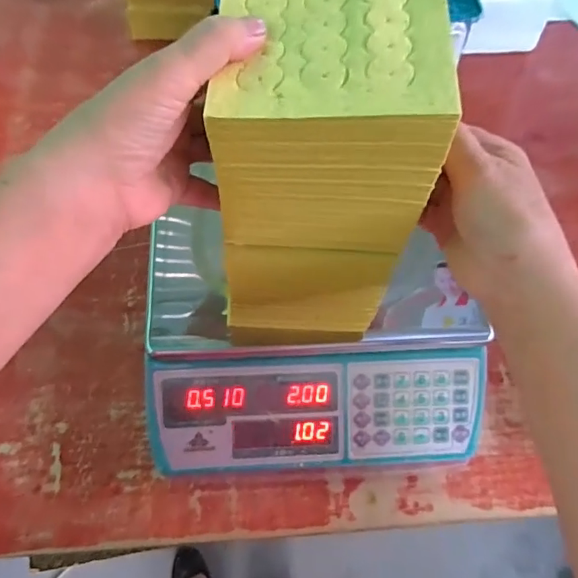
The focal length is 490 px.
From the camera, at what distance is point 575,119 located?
0.651m

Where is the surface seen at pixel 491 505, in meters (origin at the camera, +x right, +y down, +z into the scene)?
(0.187, 0.201, 0.457)

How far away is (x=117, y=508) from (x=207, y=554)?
0.870 metres

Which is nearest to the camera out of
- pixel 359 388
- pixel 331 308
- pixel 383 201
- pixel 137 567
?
pixel 383 201

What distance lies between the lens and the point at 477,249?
0.279 meters

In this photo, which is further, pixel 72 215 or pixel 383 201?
pixel 383 201

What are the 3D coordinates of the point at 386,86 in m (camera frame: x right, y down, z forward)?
(0.045, -0.094, 0.228)

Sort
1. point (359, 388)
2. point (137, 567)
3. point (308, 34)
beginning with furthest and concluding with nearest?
point (137, 567) → point (359, 388) → point (308, 34)

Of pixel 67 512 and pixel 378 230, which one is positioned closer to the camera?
pixel 378 230

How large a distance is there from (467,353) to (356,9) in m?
0.294

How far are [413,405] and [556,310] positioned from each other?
0.201m

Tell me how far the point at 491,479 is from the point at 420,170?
0.352m

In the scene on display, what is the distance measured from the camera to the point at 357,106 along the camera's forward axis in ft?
0.733

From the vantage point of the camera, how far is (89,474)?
438 mm

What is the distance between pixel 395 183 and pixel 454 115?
5.2 cm

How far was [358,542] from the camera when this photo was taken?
125.6 cm

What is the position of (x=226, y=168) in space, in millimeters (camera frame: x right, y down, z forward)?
(-33, -64, 255)

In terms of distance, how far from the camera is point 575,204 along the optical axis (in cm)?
59.4

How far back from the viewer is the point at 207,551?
3.875ft

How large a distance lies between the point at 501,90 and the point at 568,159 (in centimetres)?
19.1

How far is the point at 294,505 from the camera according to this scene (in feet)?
1.448

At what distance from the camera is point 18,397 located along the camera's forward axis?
1.490ft

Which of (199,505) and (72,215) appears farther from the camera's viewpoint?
(199,505)
